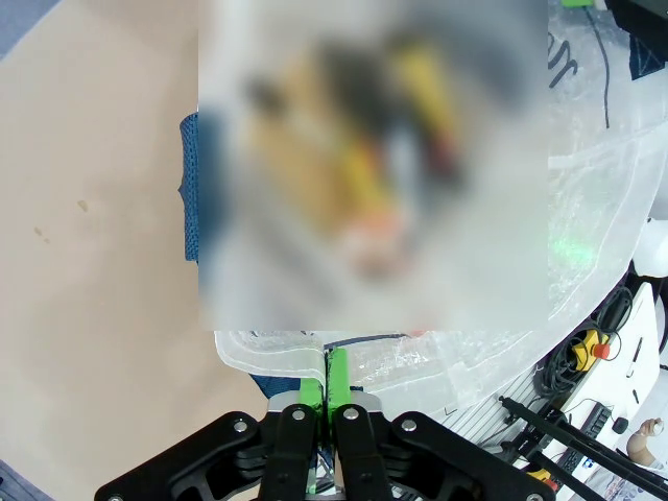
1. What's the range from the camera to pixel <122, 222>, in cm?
32.0 cm
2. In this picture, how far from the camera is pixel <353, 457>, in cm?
8.3 cm
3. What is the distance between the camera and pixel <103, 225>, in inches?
12.3 in
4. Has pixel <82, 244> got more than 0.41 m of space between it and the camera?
No
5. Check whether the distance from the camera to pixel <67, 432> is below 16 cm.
No
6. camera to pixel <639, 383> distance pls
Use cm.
88.3 cm
